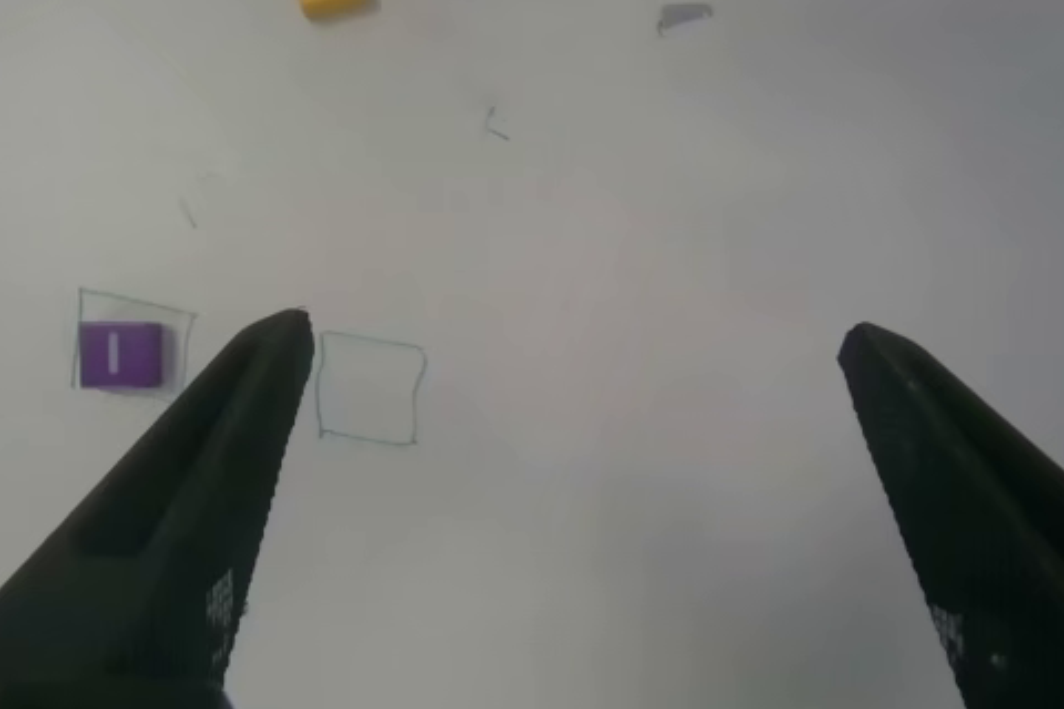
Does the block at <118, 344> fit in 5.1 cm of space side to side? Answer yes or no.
yes

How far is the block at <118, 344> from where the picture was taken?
12.5 in

